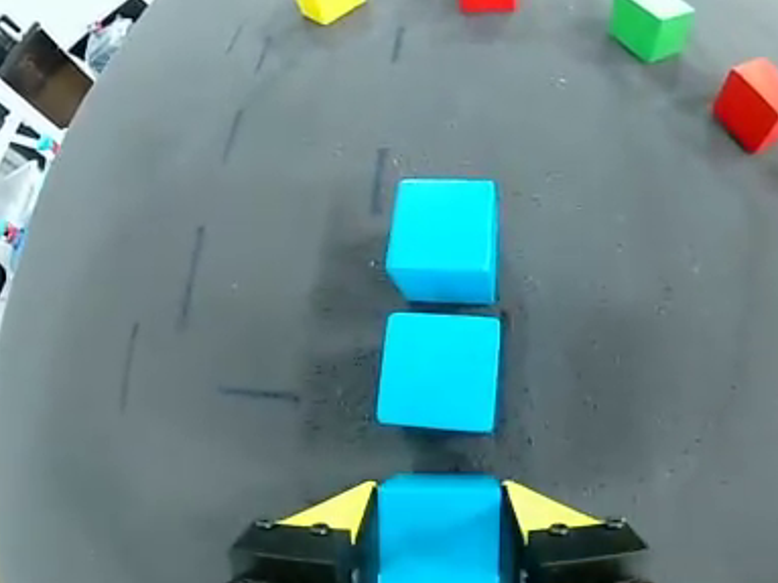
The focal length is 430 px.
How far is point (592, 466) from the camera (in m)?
0.125
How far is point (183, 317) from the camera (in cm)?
16.0
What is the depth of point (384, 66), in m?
0.181
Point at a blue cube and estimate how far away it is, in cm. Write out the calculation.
Location: (443, 250)
Endpoints: (391, 241), (496, 241)
Apparent span = 496 - 391 = 105 px
Actual span: about 3.0 cm
Depth = focal length * actual span / apparent span = 430 * 3.0 / 105 = 12.3 cm
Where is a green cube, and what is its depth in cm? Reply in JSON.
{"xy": [651, 23], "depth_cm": 14.1}
